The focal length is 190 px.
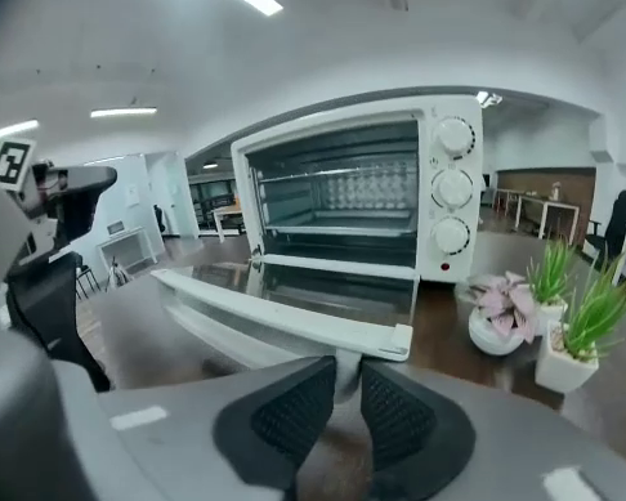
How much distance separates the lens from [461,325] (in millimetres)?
175

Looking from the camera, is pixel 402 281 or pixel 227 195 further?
pixel 227 195

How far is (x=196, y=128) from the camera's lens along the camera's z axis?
359.0 centimetres

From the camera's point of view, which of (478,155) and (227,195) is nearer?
(478,155)

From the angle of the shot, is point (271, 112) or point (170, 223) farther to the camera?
point (170, 223)

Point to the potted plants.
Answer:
(554, 311)

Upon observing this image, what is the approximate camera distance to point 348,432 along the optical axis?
112 mm

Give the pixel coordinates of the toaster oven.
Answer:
[358, 192]

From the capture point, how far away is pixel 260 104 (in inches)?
108.26

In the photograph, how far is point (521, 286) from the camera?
0.12 metres

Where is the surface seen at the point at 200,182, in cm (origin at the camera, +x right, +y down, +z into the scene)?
(-310.1, -185.0, 496.9)

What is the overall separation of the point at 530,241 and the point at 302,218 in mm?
683

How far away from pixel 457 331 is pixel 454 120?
0.24m

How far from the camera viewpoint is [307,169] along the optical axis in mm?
469

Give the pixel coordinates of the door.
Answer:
(256, 302)

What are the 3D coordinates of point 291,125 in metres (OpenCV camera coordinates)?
(-0.038, -0.190, 0.273)

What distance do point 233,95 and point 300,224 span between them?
383.8 centimetres

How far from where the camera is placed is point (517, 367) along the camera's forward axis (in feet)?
0.33

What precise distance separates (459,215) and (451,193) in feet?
0.10

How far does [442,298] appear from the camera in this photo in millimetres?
230
